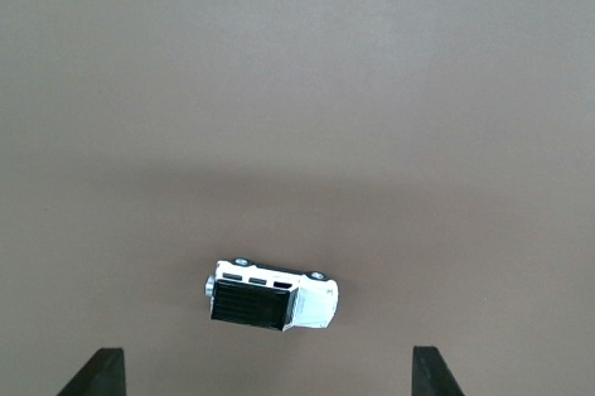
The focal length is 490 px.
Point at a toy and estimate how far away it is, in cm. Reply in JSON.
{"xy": [271, 297], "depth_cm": 46.3}
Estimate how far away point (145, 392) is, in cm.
53.1
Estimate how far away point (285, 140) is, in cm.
48.4
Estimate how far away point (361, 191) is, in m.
0.493
